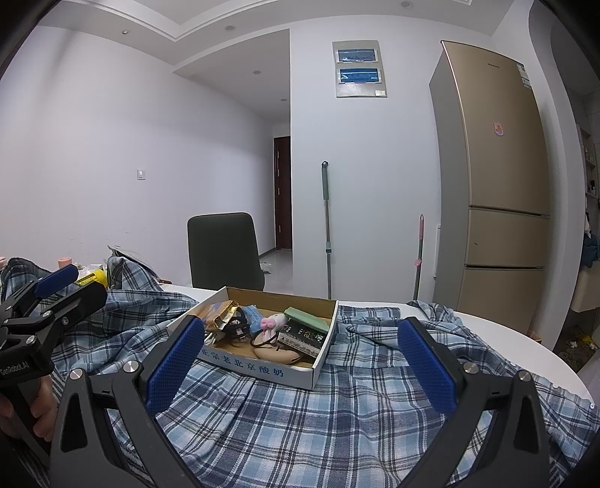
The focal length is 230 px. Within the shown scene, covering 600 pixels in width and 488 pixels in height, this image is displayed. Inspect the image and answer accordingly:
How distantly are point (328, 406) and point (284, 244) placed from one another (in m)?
4.302

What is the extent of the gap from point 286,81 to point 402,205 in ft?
7.353

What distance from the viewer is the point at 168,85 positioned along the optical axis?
1.599 metres

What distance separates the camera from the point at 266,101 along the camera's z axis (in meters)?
2.964

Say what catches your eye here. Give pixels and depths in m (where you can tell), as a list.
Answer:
- white tabletop [525, 338]
- shallow white cardboard box [278, 370]: 0.254 m
- rumpled blue-and-white plaid cloth [300, 409]: 0.219 m
- small pink plush toy [273, 322]: 0.327 m

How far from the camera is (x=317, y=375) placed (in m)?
0.258

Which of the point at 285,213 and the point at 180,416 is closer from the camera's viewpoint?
the point at 180,416

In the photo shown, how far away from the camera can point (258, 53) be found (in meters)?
1.624

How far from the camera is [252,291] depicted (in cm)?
46.0

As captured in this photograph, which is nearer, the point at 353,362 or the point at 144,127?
the point at 353,362

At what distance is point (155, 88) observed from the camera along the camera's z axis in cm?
145.9

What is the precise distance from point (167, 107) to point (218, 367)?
7.908 feet

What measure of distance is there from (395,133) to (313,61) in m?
0.797

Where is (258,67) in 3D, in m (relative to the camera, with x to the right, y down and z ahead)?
(-0.441, -2.005, 1.901)

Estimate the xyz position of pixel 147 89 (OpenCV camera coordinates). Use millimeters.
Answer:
(-1384, -1476, 1374)

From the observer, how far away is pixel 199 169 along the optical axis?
233.8cm

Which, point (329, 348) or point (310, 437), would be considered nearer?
point (310, 437)

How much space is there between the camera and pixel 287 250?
4444mm
